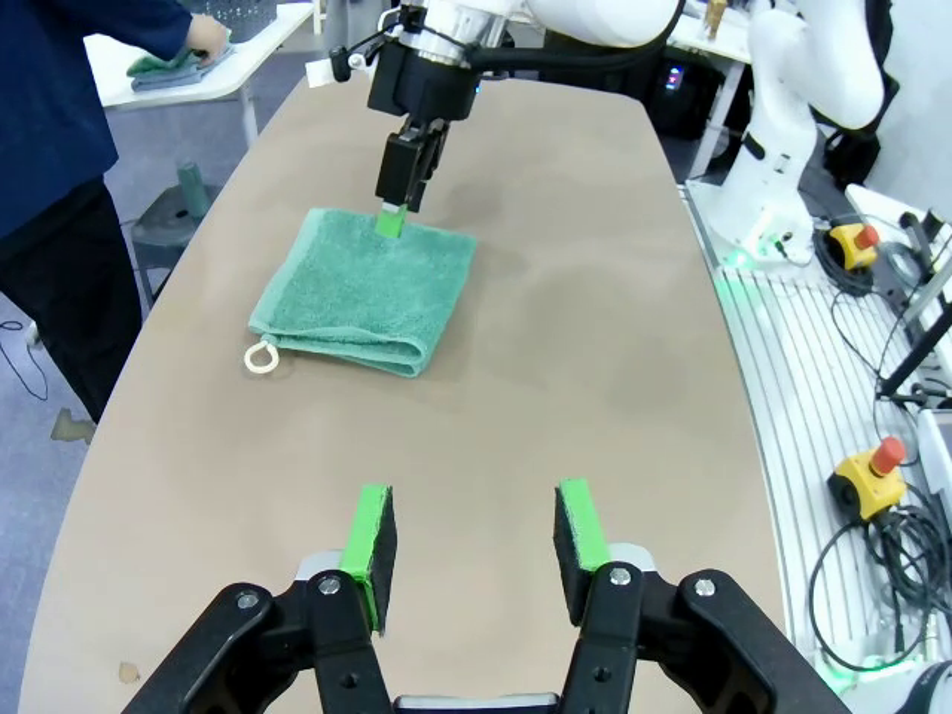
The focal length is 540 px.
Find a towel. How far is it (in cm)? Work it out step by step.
Location: (359, 296)
Opposite edges: (278, 271), (453, 309)
Size in pixels = √((453 − 278)² + (309 − 271)²) = 179 px
Actual size ≈ 17.5 cm
Depth = focal length × actual size / size in pixels = 540 × 17.5 / 179 = 52.8 cm
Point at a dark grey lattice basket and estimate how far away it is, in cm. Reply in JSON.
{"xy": [243, 23], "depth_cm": 93.6}
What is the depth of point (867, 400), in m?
0.675
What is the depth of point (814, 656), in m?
0.447
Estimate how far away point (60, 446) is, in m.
1.285
